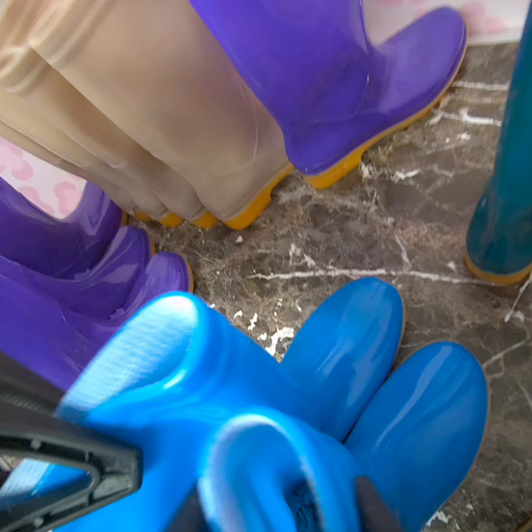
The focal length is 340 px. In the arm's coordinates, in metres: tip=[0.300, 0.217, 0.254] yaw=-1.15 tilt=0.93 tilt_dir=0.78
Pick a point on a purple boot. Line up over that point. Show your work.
Purple boot: at (341, 90)
Where the gripper would land: (387, 467)
Offset right in the picture ≈ -0.003 m
Offset up in the picture ≈ 0.320 m
Picture right, in the arm's axes = (cos(yaw), sin(yaw)) = (cos(-1.15), sin(-1.15)) = (0.408, -0.913)
Picture up, in the arm's axes = (-sin(yaw), cos(yaw)) = (0.913, 0.408)
Move = offset right × picture right + offset up × picture up = -0.003 × (0.408, -0.913) + 0.320 × (0.913, 0.408) = (0.291, 0.133) m
Target = tip + move = (0.300, 0.217) + (0.291, 0.133) = (0.591, 0.350) m
Distance to move = √(0.291² + 0.133²) = 0.320 m
Lined up before the move (within 0.02 m)? 0.320 ≥ 0.02, so no
